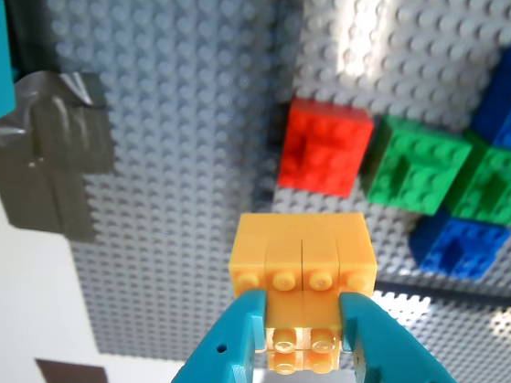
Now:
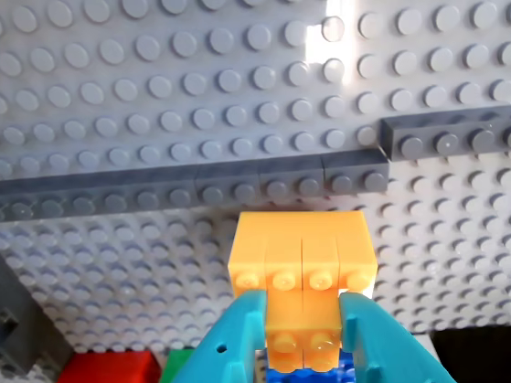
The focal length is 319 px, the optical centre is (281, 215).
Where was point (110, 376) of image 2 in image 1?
[341, 114]
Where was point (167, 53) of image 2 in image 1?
out of view
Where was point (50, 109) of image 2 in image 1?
out of view
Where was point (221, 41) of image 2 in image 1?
out of view
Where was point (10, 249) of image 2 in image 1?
out of view
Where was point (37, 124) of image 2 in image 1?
out of view
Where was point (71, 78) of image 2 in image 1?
out of view
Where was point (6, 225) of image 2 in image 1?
out of view
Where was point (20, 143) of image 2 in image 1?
out of view
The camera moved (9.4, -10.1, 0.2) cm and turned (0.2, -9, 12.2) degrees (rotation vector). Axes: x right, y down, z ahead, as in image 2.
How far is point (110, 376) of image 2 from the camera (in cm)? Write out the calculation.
In image 1: (341, 114)
Lens distortion: small
Corrected for the turn = (341, 114) rotated by (-0.2, 9, -12.2) degrees = (370, 95)
Disparity in y = 95 - 376 = -281 px
Pixels from centre = 95 - 215 = -120 px
Depth = (focal length · move down - pixels from centre · move ahead) / disparity = (319 · (-10.1) - (-120) · 0.2) / (-281) = (-3221.9 - (-24)) / (-281) = -3197.9 / (-281) = 11.4 cm
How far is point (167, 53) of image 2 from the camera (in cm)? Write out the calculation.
In image 1: out of view, so can't triangulate
Depth ≈ 6.7 cm
